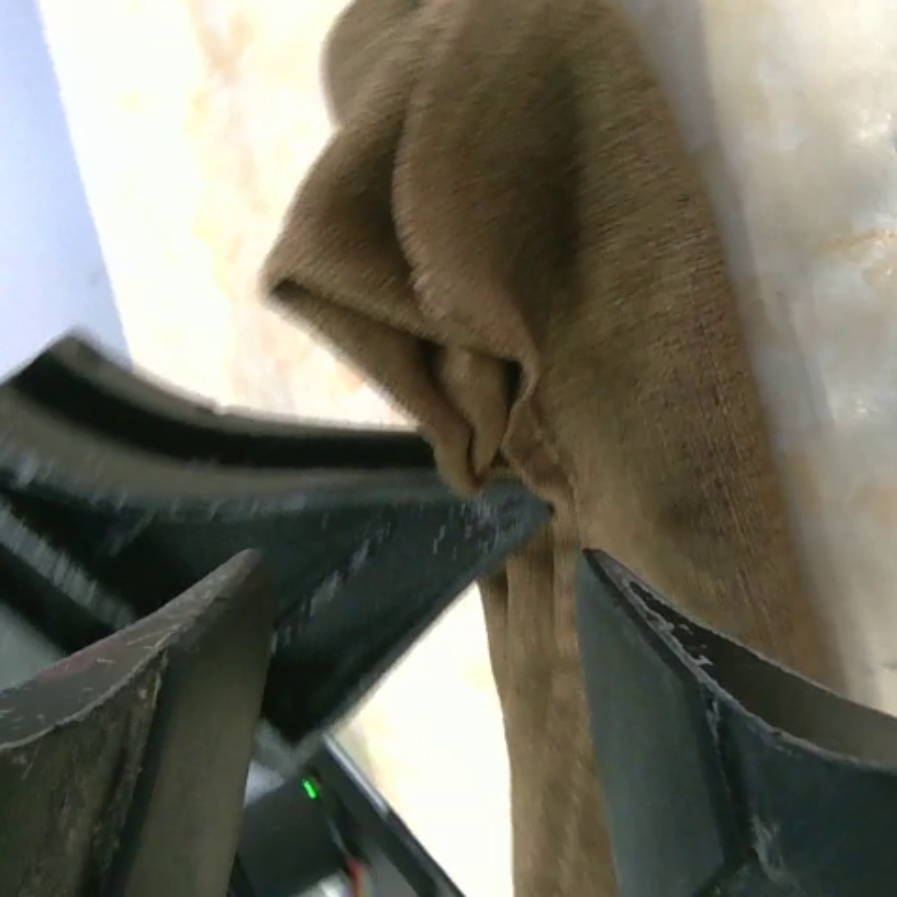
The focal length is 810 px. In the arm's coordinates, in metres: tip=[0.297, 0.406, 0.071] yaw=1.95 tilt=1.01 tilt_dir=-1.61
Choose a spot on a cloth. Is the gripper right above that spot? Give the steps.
Cloth: at (496, 256)
Spot straight below the gripper: (586, 498)
Gap right in the image ≈ -0.013 m
Gap up in the image ≈ 0.050 m
Image right, in the arm's axes = (cos(yaw), sin(yaw)) = (cos(1.95), sin(1.95)) = (-0.370, 0.929)
Image up, in the arm's axes = (-sin(yaw), cos(yaw)) = (-0.929, -0.370)
Move = gap right * image right + gap up * image up = -0.013 * (-0.370, 0.929) + 0.050 * (-0.929, -0.370) = (-0.042, -0.031) m
Goal = tip + move = (0.297, 0.406) + (-0.042, -0.031) = (0.255, 0.375) m
Length of the move = sqrt((-0.042)^2 + (-0.031)^2) = 0.052 m
Lined up (within 0.02 m)? 0.052 >= 0.02, so no
